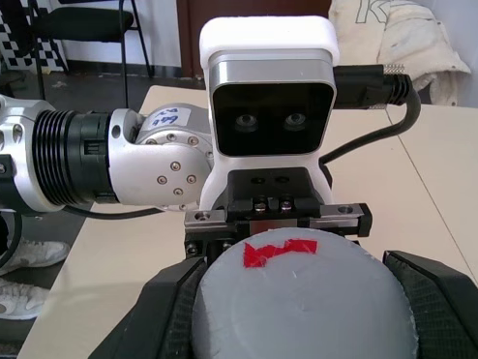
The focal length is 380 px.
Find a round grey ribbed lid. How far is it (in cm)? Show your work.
Position in the image: (305, 344)
Edge pixels: (192, 329), (415, 349)
Size in the image = √((415 − 192)² + (349 − 329)²) = 224 px
True size ≈ 4.6 cm
Distance from the camera = focal length × true size ÷ size in the image = 380 × 4.6 ÷ 224 = 7.8 cm
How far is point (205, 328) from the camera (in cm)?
7.7
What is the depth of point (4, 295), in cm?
102.7
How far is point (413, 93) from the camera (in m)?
0.15
